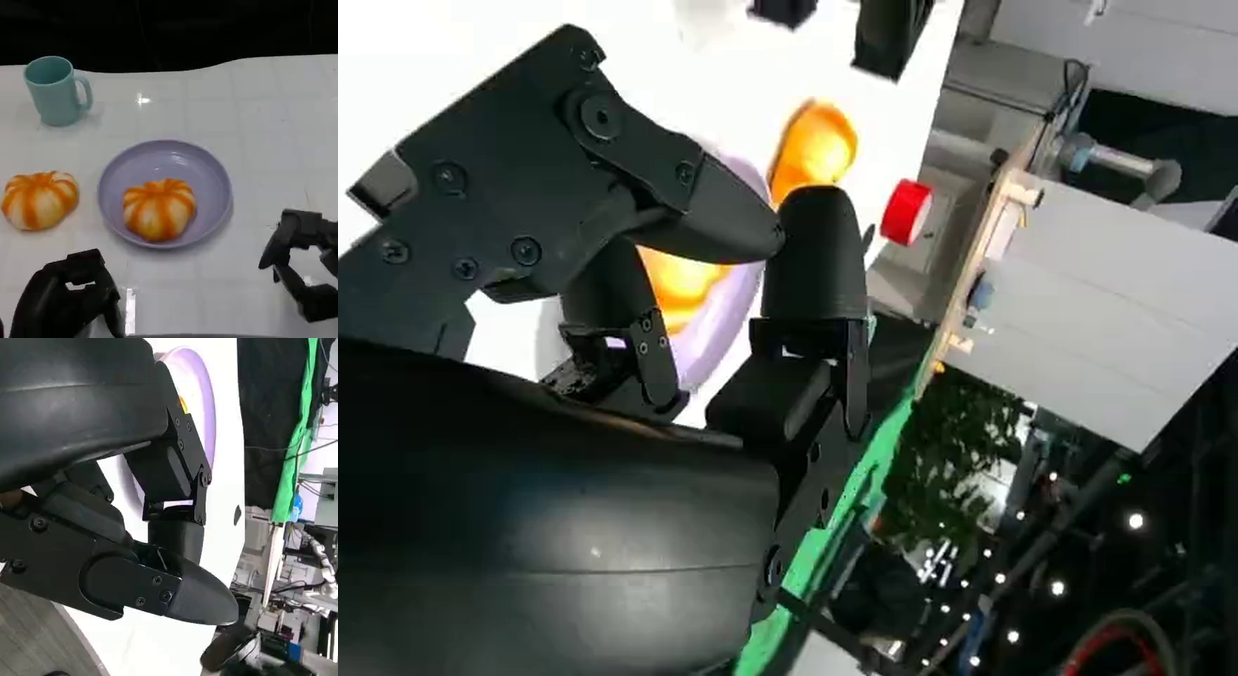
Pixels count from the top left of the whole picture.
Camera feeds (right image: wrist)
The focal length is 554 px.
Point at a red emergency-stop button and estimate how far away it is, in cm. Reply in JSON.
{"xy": [906, 212], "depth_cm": 80.9}
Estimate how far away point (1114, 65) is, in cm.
254.2
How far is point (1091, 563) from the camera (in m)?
4.850
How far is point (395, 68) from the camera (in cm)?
17.4
